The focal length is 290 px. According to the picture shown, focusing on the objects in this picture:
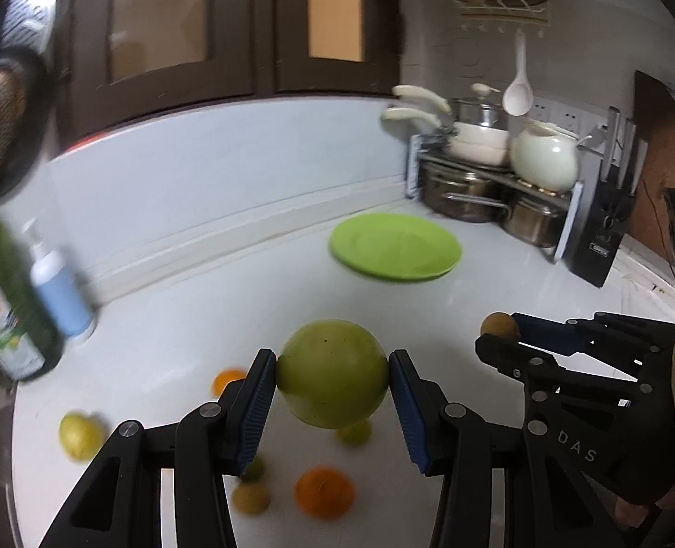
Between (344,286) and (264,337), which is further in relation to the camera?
(344,286)

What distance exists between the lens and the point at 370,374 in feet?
0.332

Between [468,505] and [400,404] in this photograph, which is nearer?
[468,505]

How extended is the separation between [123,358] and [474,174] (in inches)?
27.01

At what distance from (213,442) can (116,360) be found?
1.065 ft

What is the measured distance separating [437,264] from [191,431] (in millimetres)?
419

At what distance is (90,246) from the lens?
322 millimetres

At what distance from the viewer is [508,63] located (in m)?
0.448

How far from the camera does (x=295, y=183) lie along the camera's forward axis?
52.0cm

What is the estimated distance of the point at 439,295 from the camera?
1.259ft

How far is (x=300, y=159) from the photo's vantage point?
502mm

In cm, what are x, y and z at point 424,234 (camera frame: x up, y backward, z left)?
(7.4, -51.9, -16.3)

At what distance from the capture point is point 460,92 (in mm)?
577

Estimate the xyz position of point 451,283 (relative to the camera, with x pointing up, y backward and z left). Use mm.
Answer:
(-14, -407, -171)

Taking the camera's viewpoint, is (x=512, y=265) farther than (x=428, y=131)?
No

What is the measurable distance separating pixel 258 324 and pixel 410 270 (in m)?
0.232

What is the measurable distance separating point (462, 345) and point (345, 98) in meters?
0.493

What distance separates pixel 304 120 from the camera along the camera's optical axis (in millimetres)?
466

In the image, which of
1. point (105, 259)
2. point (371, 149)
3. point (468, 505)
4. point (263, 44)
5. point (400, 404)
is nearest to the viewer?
point (468, 505)

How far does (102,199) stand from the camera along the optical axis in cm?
31.0

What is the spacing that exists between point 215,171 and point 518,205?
23.23 inches

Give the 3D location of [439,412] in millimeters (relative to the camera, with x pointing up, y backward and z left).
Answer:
(-41, -74, -30)

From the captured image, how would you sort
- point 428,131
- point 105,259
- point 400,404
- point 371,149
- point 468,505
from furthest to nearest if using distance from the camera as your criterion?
point 428,131 > point 371,149 > point 105,259 > point 400,404 > point 468,505
